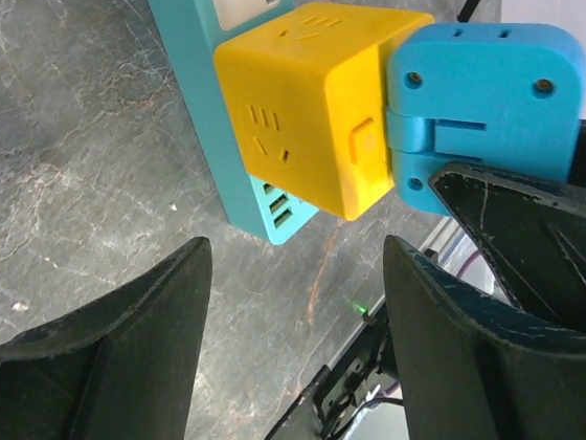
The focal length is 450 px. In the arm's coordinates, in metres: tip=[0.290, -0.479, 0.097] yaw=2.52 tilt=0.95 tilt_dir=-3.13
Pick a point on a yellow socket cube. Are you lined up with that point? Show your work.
Yellow socket cube: pixel (301, 67)
Going straight down, the gripper lands at: (153, 186)
Error right in the picture ≈ 0.011 m
Error up in the picture ≈ 0.056 m
Picture right, in the arm's axes = (cos(yaw), sin(yaw)) = (cos(2.52), sin(2.52)) = (-0.813, 0.582)
Picture up, in the arm's axes = (-sin(yaw), cos(yaw)) = (-0.582, -0.813)
Move = error right · picture right + error up · picture up = 0.011 · (-0.813, 0.582) + 0.056 · (-0.582, -0.813) = (-0.042, -0.039) m
Goal = tip + move = (0.290, -0.479) + (-0.042, -0.039) = (0.248, -0.518) m
Length of the move = √((-0.042)² + (-0.039)²) = 0.057 m
Lined up (within 0.02 m)? 0.057 ≥ 0.02, so no
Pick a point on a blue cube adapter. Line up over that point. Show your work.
Blue cube adapter: pixel (487, 81)
Going straight down, the gripper lands at: (153, 186)
Error right in the picture ≈ 0.035 m
Error up in the picture ≈ 0.054 m
Picture right, in the arm's axes = (cos(yaw), sin(yaw)) = (cos(2.52), sin(2.52)) = (-0.813, 0.582)
Picture up, in the arm's axes = (-sin(yaw), cos(yaw)) = (-0.582, -0.813)
Move = error right · picture right + error up · picture up = 0.035 · (-0.813, 0.582) + 0.054 · (-0.582, -0.813) = (-0.060, -0.024) m
Goal = tip + move = (0.290, -0.479) + (-0.060, -0.024) = (0.230, -0.503) m
Length of the move = √((-0.060)² + (-0.024)²) = 0.065 m
Lined up to begin with (within 0.02 m)? 0.065 ≥ 0.02, so no
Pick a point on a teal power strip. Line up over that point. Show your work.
Teal power strip: pixel (265, 210)
Going straight down, the gripper lands at: (153, 186)
Error right in the picture ≈ 0.036 m
Error up in the picture ≈ -0.015 m
Picture right, in the arm's axes = (cos(yaw), sin(yaw)) = (cos(2.52), sin(2.52)) = (-0.813, 0.582)
Picture up, in the arm's axes = (-sin(yaw), cos(yaw)) = (-0.582, -0.813)
Move = error right · picture right + error up · picture up = 0.036 · (-0.813, 0.582) + (-0.015) · (-0.582, -0.813) = (-0.021, 0.033) m
Goal = tip + move = (0.290, -0.479) + (-0.021, 0.033) = (0.269, -0.446) m
Length of the move = √((-0.021)² + 0.033²) = 0.039 m
Lined up to begin with (within 0.02 m)? 0.039 ≥ 0.02, so no
